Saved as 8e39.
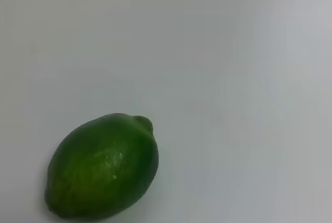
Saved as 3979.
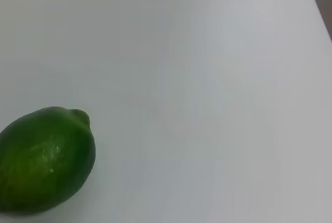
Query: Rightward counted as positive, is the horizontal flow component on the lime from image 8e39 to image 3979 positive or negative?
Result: negative
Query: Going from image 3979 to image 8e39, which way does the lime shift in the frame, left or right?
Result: right
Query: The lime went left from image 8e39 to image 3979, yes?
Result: yes
